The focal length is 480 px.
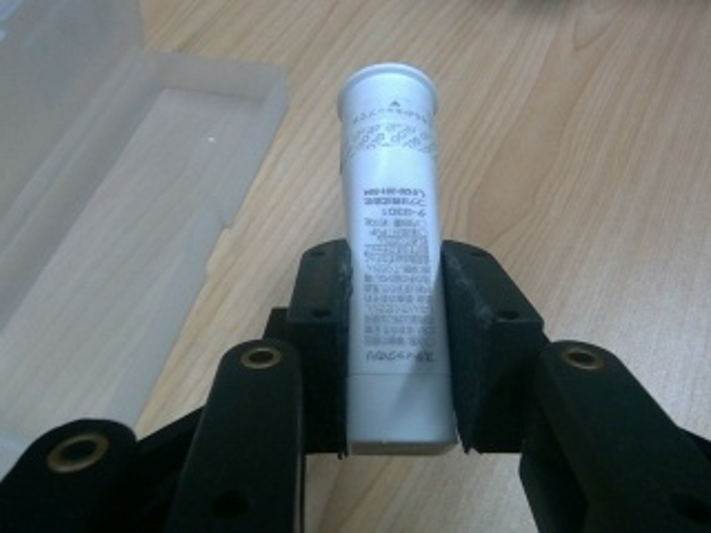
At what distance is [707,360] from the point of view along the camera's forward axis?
0.159m

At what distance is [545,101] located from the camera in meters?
0.217

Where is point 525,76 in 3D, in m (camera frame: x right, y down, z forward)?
(0.079, -0.089, 0.225)

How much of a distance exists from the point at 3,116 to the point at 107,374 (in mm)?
91

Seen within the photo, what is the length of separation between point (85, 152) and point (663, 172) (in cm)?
24.4

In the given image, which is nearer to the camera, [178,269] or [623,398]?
[623,398]

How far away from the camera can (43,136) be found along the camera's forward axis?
0.178m

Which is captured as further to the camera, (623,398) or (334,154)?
(334,154)

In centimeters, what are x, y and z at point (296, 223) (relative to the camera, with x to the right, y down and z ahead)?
(-2.4, -1.7, 19.4)

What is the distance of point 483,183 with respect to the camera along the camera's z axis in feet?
0.648

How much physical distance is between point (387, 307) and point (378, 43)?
7.65 inches

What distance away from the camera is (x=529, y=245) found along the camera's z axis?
0.599 ft

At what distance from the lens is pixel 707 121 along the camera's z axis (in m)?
0.206

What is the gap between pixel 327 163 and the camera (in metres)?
0.208

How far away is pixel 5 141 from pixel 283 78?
0.115 meters

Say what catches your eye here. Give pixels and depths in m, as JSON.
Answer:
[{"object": "white tube", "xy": [394, 256], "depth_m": 0.096}, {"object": "table", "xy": [656, 167], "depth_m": 0.196}]

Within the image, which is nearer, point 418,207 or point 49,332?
point 418,207

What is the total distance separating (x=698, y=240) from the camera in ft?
0.588
